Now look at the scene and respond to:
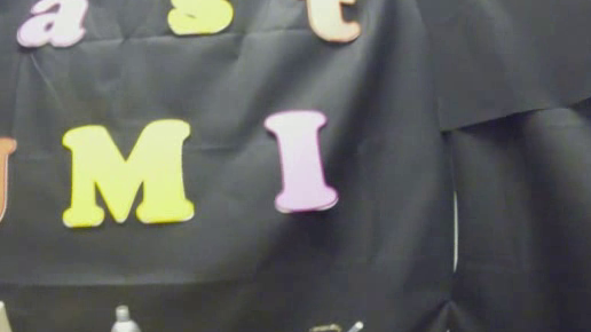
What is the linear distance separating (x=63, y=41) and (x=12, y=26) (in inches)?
9.82

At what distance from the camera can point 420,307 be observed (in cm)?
93.5

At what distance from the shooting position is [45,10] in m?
0.914

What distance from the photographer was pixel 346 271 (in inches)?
36.82

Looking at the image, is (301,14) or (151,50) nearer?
(151,50)

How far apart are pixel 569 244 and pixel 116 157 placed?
3.720 feet

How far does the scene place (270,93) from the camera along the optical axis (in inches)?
40.11

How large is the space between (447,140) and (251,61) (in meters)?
0.629

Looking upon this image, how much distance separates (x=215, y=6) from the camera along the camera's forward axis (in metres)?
1.069

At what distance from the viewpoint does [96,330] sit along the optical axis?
781 mm

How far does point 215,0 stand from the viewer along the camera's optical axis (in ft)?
3.524

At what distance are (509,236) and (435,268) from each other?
25.6 cm

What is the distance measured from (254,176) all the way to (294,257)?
259 mm

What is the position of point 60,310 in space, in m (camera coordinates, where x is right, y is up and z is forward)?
(-0.636, -0.426, 0.768)

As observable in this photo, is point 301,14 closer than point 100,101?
No

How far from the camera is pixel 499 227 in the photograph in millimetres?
808

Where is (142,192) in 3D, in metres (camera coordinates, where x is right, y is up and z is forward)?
(-0.403, -0.073, 0.909)

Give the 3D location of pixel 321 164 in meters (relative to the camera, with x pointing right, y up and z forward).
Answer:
(0.069, 0.006, 0.971)

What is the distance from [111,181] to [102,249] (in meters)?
0.208

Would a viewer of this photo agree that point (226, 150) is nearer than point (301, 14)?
Yes

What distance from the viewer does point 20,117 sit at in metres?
0.831
